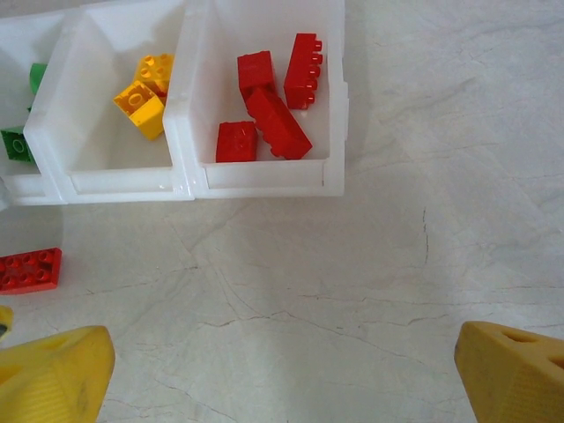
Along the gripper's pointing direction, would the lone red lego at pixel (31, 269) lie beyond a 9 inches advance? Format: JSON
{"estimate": false}

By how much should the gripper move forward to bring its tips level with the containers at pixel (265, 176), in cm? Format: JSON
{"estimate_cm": 18.0}

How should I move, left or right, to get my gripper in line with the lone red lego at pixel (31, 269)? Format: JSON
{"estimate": "left"}

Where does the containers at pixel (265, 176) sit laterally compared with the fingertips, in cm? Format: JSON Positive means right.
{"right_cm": -1.2}

